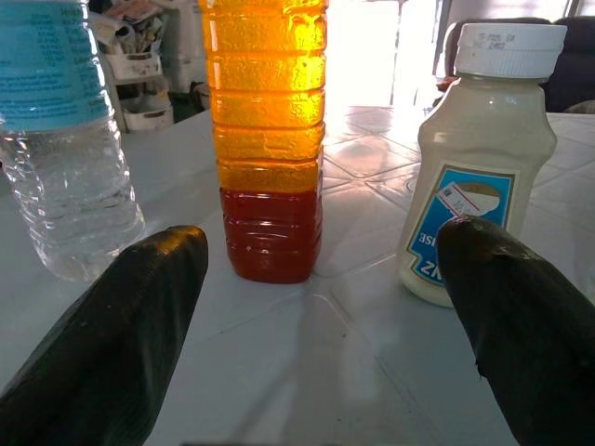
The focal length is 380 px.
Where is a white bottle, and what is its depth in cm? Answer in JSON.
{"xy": [479, 167], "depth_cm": 17.0}
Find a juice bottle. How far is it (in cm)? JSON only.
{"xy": [269, 139], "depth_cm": 18.6}
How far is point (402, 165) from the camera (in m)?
0.416
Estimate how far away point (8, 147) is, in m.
0.177
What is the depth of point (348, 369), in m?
0.173
